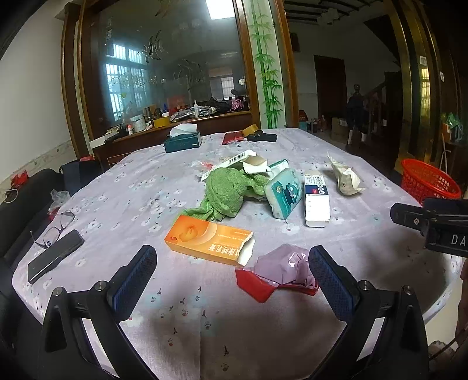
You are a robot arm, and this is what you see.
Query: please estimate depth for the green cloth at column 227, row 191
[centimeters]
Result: The green cloth at column 227, row 191 sits about 24.8 cm away.
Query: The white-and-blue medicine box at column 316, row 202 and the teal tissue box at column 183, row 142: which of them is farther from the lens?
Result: The teal tissue box sits farther back.
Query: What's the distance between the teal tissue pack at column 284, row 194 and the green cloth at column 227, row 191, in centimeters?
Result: Somewhere around 8.0 cm.
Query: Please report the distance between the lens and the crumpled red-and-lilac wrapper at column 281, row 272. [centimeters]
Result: Approximately 13.9 cm.
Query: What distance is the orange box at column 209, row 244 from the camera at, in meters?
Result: Roughly 0.197 m.
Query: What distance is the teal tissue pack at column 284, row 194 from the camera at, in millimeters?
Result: It's about 245 mm away.
